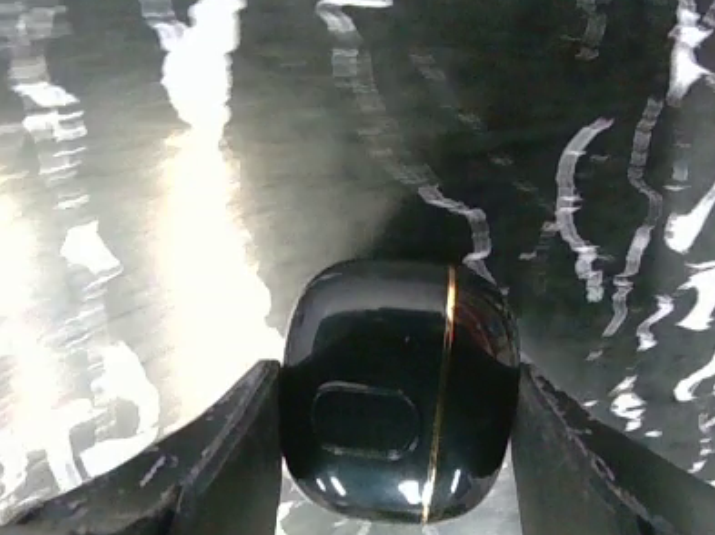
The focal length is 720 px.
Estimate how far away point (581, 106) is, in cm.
15.1
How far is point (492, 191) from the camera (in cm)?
15.9
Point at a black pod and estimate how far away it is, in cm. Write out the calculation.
Pixel: (397, 384)
Edges: (388, 518), (409, 263)
Size in pixels = √((409 − 388)² + (518 − 263)²) = 256 px
Real size ≈ 4.9 cm
Depth = focal length × real size / size in pixels = 720 × 4.9 / 256 = 13.8 cm
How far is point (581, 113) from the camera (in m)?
0.152
